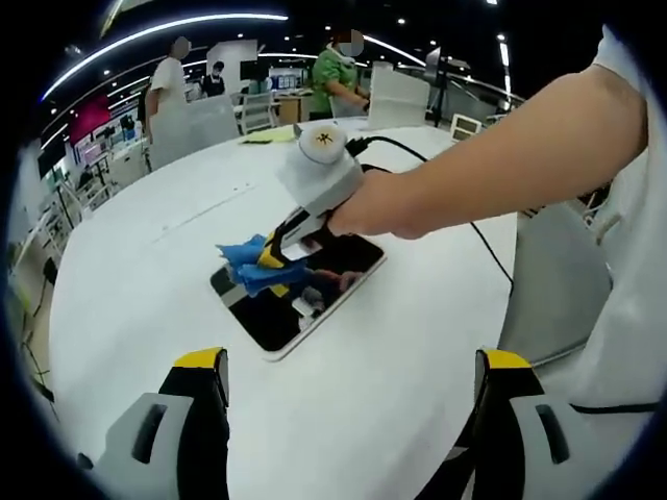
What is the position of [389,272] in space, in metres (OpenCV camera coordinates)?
(0.064, 0.024, 0.323)

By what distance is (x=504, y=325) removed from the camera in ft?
0.902

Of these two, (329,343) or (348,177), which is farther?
(329,343)

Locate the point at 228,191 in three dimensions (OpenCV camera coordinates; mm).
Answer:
(-289, -160, 475)

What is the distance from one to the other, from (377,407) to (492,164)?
243mm

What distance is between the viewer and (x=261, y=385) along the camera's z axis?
192 millimetres

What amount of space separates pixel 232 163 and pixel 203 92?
3.798m

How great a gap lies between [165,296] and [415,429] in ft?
1.235

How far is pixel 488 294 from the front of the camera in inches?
11.87

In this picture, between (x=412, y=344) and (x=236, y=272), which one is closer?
(x=412, y=344)

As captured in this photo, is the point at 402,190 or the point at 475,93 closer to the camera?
the point at 402,190

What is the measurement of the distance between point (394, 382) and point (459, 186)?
0.202 m

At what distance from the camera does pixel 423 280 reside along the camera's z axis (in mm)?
315

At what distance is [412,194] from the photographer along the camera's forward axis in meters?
0.172

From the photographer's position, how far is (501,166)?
0.122 metres

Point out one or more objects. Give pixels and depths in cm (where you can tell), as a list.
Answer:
- blue cleaning cloth (250, 264): 28.1 cm
- grey chair (552, 271)
- dark rectangular mirror (281, 304)
- white table (156, 240): 33.5 cm
- black cable (400, 146)

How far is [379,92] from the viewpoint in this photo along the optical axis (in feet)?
2.927

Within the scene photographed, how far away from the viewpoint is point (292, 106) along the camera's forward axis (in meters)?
3.769
